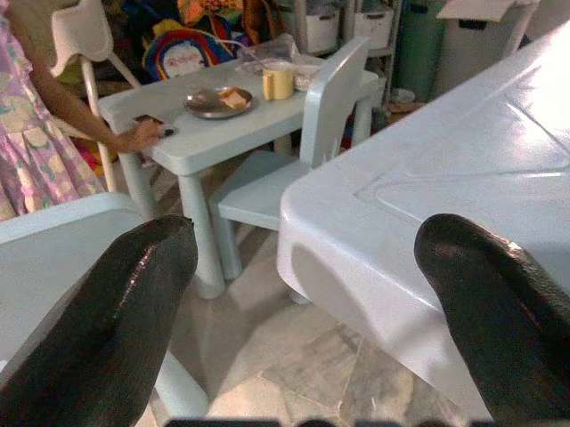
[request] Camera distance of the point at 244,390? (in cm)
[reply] 89.9 cm
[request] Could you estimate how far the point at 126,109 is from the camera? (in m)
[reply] 1.006 m
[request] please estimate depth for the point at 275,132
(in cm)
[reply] 89.8 cm
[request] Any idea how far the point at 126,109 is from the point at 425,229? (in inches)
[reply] 42.1 in
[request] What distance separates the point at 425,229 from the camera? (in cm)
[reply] 10.0 cm
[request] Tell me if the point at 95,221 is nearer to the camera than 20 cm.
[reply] No
